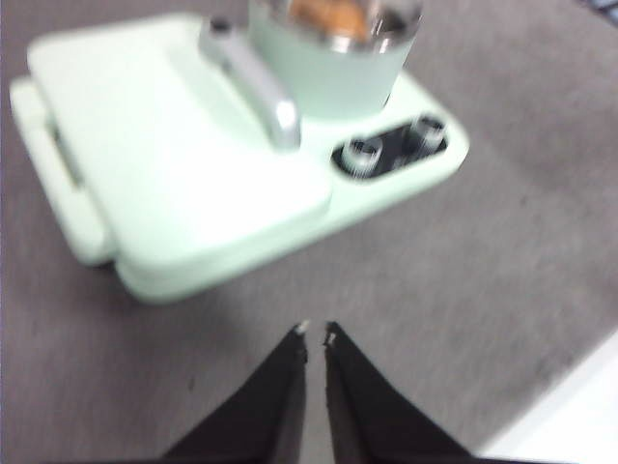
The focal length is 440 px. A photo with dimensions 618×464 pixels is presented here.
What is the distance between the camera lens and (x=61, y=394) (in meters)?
0.307

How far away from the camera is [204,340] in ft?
1.132

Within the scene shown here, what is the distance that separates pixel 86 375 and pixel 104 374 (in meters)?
0.012

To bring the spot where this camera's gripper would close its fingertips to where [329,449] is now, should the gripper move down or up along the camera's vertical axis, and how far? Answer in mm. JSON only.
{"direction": "down", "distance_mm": 126}

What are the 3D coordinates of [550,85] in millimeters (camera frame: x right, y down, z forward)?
(336, -211, 632)

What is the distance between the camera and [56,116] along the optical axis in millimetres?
334

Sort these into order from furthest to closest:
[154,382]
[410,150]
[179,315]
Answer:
1. [410,150]
2. [179,315]
3. [154,382]

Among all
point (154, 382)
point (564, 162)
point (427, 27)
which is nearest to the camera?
point (154, 382)

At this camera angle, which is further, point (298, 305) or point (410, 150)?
point (410, 150)

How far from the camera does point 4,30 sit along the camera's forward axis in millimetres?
495

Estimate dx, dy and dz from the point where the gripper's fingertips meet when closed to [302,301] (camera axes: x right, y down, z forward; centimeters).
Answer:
(-1.3, 3.0, 25.5)

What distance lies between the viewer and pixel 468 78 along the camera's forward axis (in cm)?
60.7

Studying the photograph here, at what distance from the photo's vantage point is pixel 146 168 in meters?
0.316

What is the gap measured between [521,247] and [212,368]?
1.074 ft

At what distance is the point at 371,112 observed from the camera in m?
0.432

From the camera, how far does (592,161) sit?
0.552 meters

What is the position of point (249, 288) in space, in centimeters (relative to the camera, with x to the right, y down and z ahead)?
(-5.7, 4.8, 37.6)

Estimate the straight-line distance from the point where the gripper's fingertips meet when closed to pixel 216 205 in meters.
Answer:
0.206

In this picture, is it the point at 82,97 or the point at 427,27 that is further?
the point at 427,27

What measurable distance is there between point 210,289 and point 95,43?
0.234 m

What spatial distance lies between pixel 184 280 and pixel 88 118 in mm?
146

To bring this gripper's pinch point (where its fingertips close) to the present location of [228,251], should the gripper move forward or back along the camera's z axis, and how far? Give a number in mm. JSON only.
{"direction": "forward", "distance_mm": 184}

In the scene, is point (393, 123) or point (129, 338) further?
point (393, 123)

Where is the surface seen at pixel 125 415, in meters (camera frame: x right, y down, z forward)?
(-0.133, 0.127, 0.307)

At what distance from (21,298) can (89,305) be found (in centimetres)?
5.0

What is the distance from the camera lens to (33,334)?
0.326 metres

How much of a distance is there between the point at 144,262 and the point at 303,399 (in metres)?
0.202
